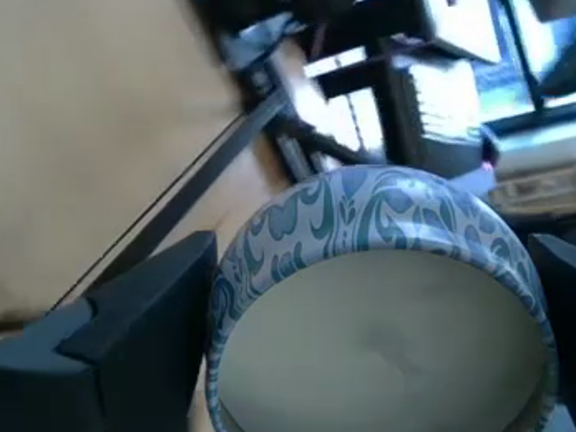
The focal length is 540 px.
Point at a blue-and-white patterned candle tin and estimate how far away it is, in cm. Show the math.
Position in the image: (375, 308)
Endpoints: (209, 311), (545, 311)
Span in the image = 545 - 209 = 336 px
True span ≈ 5.4 cm
Depth = focal length * true span / span in the image = 540 * 5.4 / 336 = 8.7 cm
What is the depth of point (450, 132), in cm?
110.2
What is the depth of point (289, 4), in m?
0.55
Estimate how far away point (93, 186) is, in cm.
25.7
